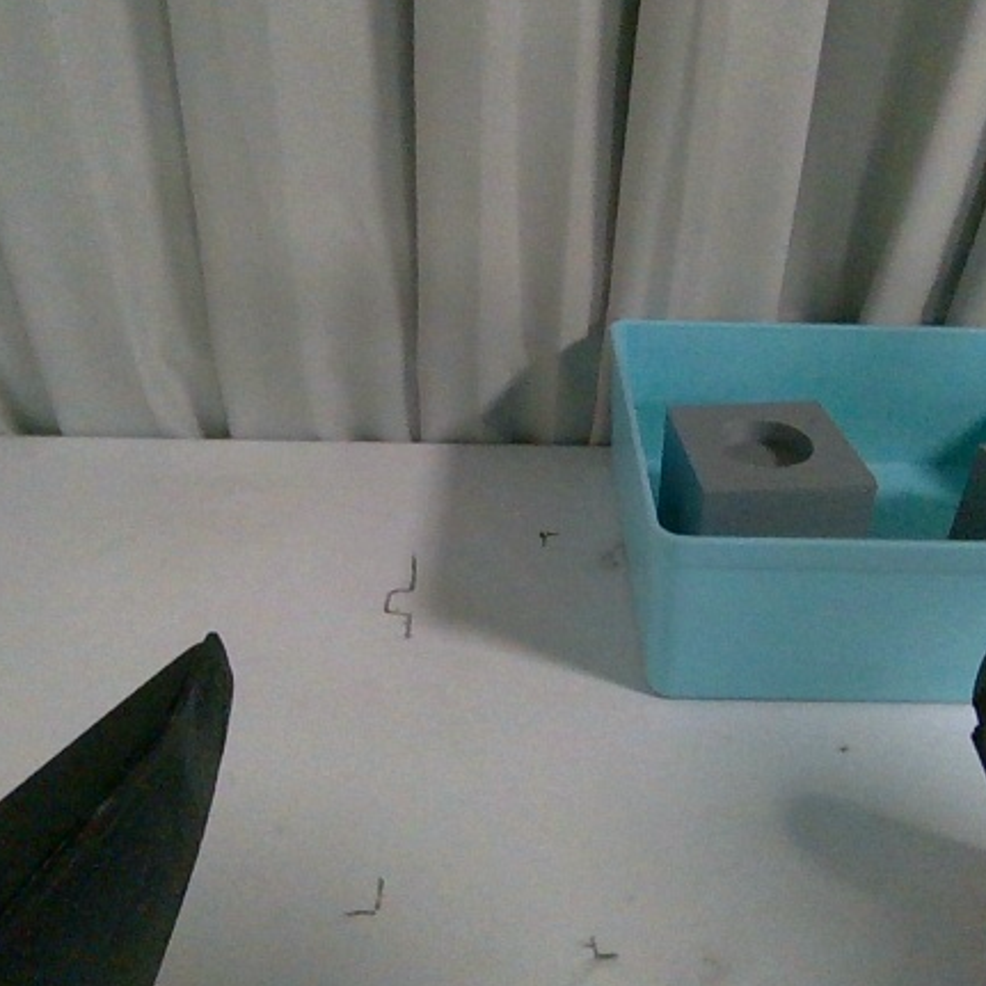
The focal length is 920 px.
Compared with the jaws, the round-recess gray cube is off to the right.
